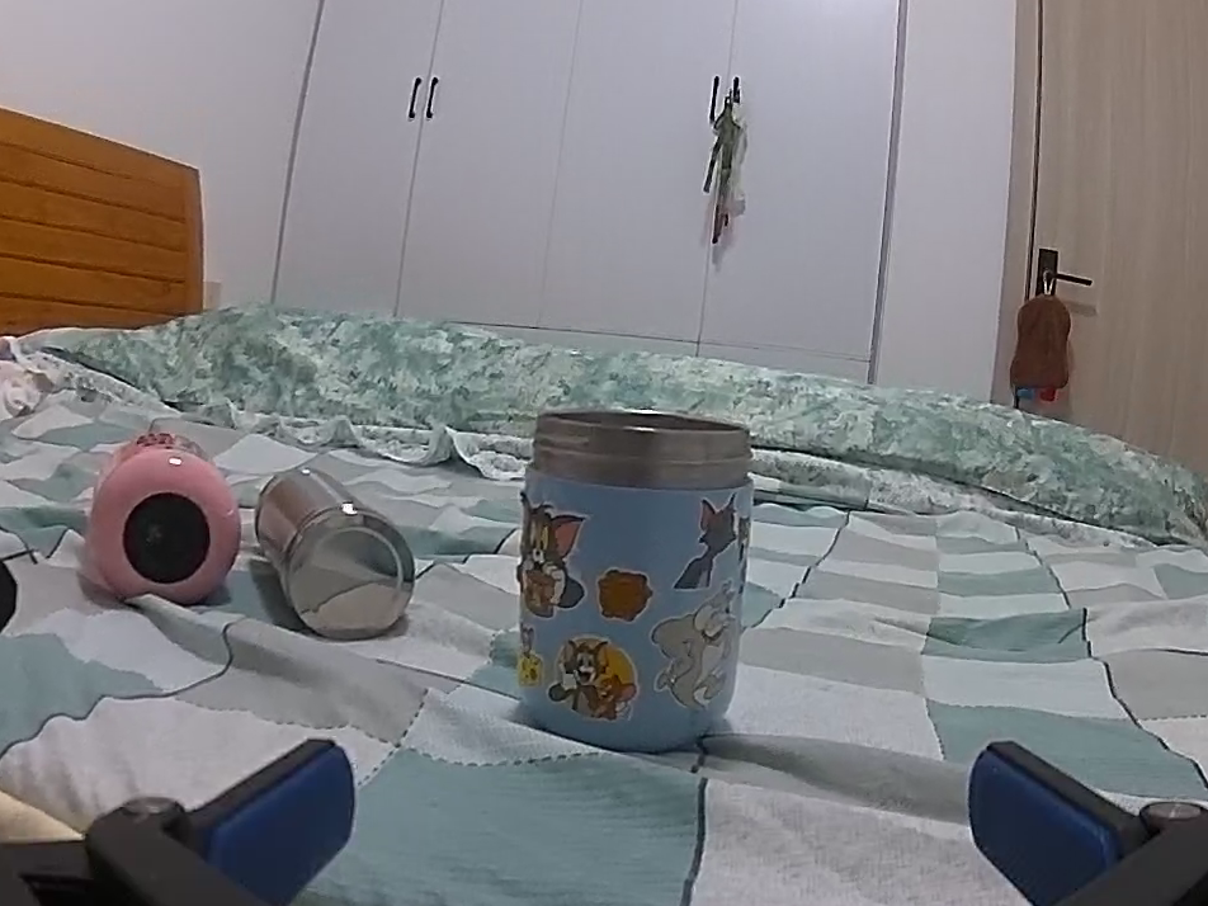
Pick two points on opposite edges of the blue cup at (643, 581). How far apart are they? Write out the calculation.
Actual size ≈ 7.7 cm
Edges: (519, 574), (744, 588)
Size in the image = sqrt((744 - 519)^2 + (588 - 574)^2) = 225 px
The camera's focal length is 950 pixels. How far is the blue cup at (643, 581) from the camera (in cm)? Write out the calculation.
Distance = focal length * actual size / size in the image = 950 * 7.7 / 225 = 32.5 cm
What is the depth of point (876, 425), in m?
1.108
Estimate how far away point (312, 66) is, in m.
2.424
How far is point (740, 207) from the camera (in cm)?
224.1
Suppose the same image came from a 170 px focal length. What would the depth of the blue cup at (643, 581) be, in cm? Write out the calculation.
Distance = focal length * actual size / size in the image = 170 * 7.7 / 225 = 5.8 cm
